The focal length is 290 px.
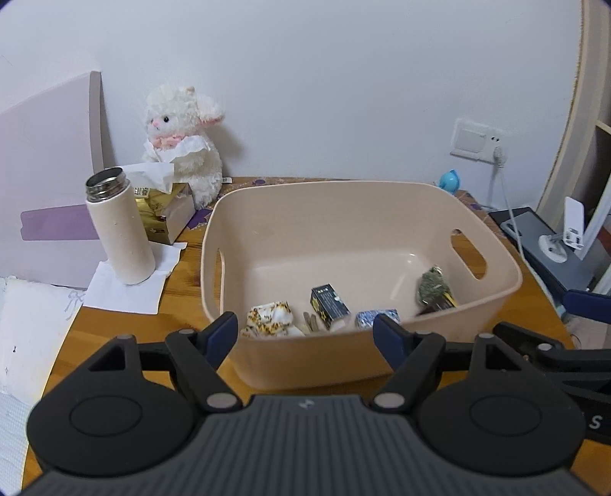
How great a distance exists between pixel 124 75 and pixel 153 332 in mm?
531

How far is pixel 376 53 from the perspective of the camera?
0.45 meters

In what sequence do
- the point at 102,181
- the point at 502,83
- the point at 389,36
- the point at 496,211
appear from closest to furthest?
the point at 102,181 → the point at 389,36 → the point at 502,83 → the point at 496,211

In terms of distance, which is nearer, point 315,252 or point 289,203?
point 289,203

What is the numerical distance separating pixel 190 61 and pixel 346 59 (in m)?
0.30

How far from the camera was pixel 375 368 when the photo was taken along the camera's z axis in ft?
0.80

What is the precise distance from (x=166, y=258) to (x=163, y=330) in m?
0.13

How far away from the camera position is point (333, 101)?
0.52m

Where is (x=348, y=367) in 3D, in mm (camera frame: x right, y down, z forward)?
(36, 102, 227)

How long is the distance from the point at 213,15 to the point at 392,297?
58.3 centimetres

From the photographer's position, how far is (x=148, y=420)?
47mm

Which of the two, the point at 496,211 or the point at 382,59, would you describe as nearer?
the point at 382,59

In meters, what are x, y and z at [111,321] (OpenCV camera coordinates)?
(-0.253, 0.096, 0.302)

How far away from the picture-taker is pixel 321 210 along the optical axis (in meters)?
0.36

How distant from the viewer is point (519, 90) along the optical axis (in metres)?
0.47

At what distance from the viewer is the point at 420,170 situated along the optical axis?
2.026ft

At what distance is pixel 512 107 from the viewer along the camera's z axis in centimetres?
49.7

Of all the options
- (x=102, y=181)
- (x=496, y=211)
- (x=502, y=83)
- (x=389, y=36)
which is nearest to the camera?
(x=102, y=181)

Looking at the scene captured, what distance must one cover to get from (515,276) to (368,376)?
0.18 meters

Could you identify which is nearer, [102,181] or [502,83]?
[102,181]

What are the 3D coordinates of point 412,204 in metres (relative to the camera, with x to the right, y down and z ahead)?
(0.148, -0.061, 0.375)

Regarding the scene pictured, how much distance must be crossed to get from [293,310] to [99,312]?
0.882 ft

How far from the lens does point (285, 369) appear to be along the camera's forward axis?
21.1 cm
